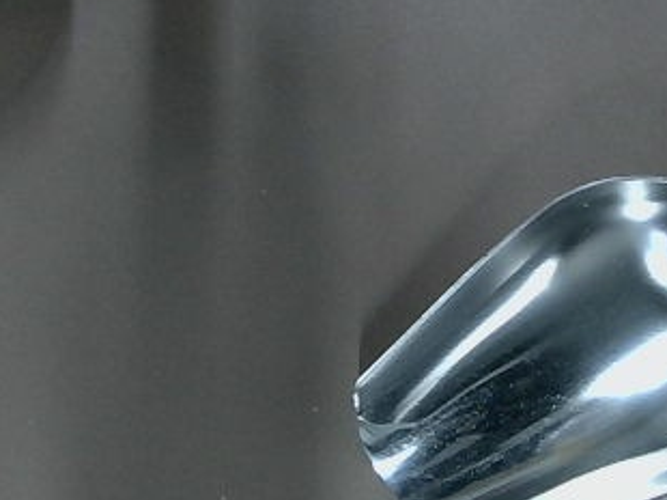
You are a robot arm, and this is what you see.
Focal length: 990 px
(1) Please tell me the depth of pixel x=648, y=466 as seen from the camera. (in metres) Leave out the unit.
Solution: 0.313
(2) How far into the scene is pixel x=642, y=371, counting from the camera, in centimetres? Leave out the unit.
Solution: 31.5
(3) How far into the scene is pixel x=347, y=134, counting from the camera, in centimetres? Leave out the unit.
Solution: 34.8
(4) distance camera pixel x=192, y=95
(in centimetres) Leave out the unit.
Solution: 35.4
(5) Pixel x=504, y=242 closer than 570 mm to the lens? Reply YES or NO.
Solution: YES
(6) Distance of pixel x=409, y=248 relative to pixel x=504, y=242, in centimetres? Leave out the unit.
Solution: 4.3
